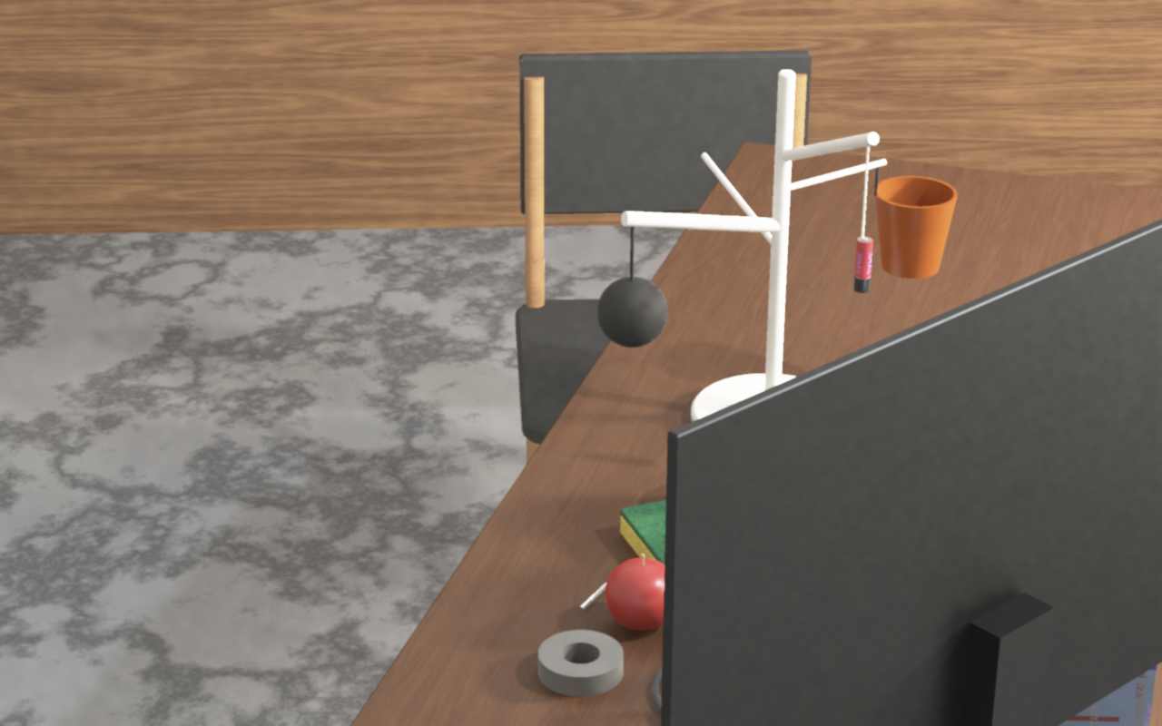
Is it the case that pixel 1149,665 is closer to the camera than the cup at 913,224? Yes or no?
Yes.

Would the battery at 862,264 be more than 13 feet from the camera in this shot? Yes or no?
No.

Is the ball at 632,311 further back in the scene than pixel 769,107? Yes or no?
No.

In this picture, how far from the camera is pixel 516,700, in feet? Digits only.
6.5

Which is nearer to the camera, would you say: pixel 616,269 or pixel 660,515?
pixel 660,515

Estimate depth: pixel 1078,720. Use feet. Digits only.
6.3

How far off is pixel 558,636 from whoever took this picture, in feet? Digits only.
6.7

